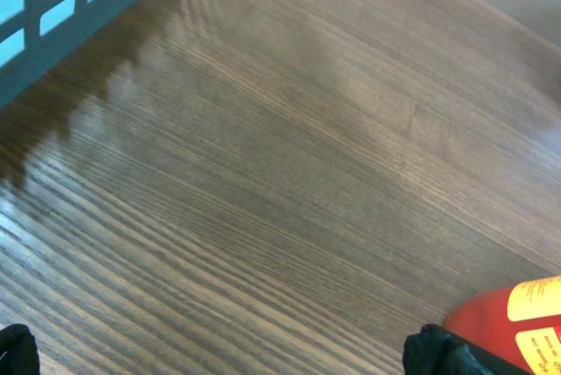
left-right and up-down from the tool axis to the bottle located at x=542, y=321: Right: 5.8in and down: 2.3in.
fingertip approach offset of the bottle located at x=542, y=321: 2.8in.
